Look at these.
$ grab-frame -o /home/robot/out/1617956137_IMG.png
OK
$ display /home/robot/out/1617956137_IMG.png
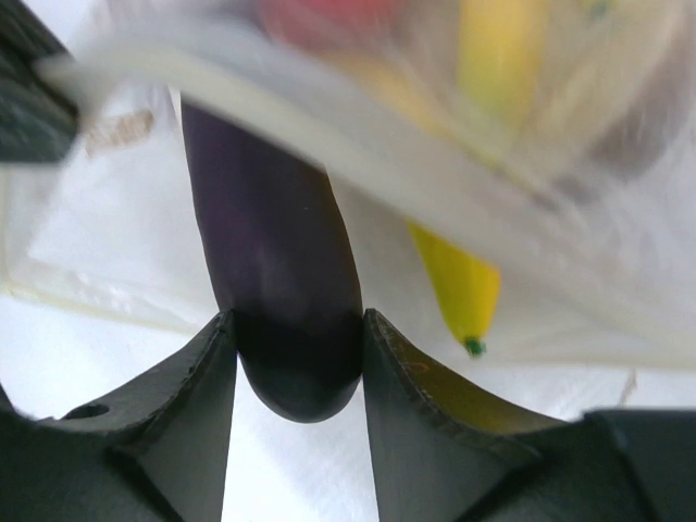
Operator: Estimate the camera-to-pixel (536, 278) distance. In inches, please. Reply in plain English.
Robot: That's 7.7 inches.
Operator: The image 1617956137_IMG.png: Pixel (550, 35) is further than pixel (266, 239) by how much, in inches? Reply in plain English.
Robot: 3.3 inches.
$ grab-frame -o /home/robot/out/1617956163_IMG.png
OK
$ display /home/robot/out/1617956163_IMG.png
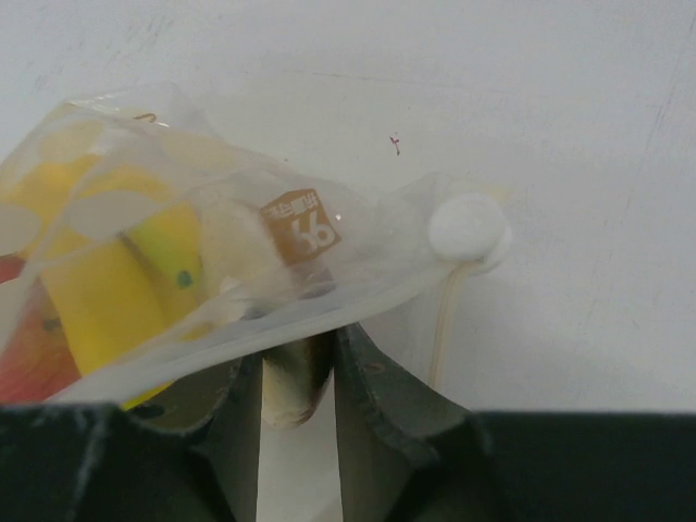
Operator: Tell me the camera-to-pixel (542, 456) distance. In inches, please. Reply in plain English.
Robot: I'd say 1.3 inches.
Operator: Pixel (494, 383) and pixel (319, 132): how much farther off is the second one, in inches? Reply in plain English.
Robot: Pixel (319, 132) sits 2.9 inches further back.
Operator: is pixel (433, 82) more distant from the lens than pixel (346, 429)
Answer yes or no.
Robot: Yes
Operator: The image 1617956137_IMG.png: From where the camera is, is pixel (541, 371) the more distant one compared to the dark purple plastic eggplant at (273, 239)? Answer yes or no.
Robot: Yes
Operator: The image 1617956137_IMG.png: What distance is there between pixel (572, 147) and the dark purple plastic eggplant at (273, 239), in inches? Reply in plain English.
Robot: My estimate is 5.5 inches.
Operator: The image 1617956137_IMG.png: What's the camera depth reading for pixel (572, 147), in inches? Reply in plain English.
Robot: The depth is 8.0 inches.
